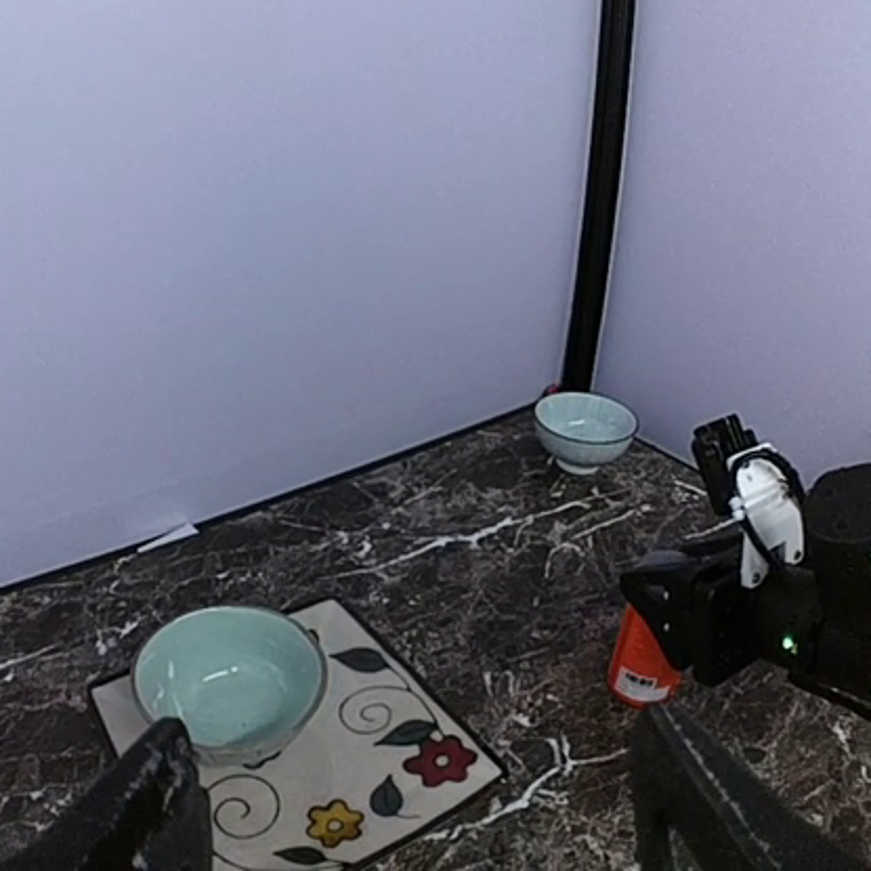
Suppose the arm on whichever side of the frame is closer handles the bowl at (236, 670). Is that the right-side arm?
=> no
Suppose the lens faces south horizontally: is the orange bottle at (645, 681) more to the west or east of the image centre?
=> west
